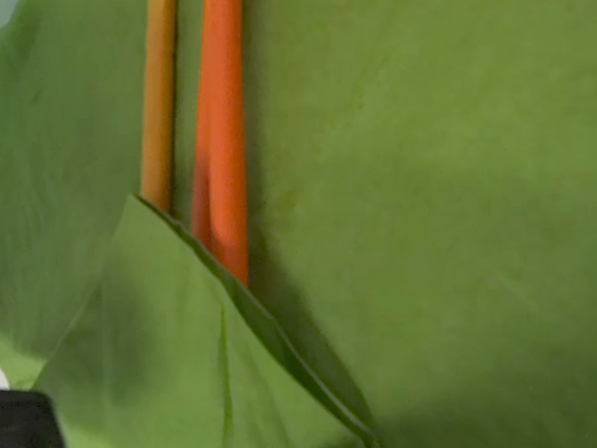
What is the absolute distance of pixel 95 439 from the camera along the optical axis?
127mm

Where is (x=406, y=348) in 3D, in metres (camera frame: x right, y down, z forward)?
(0.019, 0.020, 0.088)

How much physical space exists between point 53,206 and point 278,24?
86 millimetres

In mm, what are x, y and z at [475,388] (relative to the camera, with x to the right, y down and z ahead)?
(28, 24, 81)

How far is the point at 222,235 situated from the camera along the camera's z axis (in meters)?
0.101

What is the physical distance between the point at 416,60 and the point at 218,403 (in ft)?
0.234

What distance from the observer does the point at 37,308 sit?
154 millimetres

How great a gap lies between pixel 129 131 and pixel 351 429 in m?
0.086

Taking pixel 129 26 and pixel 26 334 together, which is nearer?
pixel 129 26

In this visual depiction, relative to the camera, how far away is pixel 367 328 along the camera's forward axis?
0.092 m

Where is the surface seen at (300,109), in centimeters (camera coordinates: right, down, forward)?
(0.1, -2.1, 10.1)

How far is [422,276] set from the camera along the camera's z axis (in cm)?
8.6

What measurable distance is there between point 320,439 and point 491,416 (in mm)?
32

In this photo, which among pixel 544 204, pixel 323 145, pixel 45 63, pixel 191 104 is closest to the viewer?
pixel 544 204

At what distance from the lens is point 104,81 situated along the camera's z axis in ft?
0.451

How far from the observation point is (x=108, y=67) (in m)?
0.136

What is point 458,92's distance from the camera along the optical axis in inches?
3.24

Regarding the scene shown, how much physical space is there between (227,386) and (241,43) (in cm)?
6.5

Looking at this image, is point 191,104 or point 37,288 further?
point 37,288

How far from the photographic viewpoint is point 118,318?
0.384 feet

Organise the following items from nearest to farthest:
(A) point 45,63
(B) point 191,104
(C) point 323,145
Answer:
(C) point 323,145 < (B) point 191,104 < (A) point 45,63

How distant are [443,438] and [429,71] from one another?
0.187 feet
